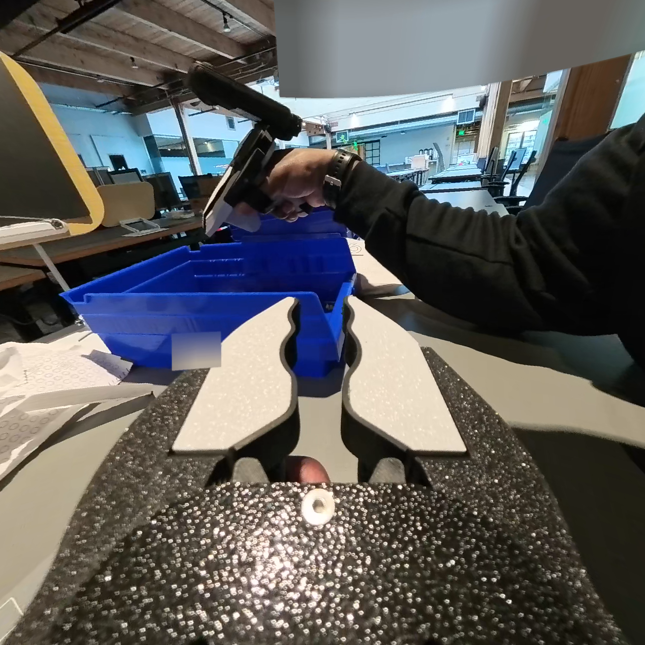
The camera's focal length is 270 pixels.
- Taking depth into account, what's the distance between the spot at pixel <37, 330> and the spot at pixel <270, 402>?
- 1993 mm
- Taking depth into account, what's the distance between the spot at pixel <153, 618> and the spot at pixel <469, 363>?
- 306 mm
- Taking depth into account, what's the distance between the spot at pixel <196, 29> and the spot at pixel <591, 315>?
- 6912 mm
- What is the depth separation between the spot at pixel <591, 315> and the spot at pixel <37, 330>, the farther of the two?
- 1136 mm
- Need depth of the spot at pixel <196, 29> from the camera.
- 4528 mm
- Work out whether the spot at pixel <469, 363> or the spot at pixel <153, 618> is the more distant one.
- The spot at pixel <469, 363>
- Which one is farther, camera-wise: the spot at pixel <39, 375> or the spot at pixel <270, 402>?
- The spot at pixel <39, 375>
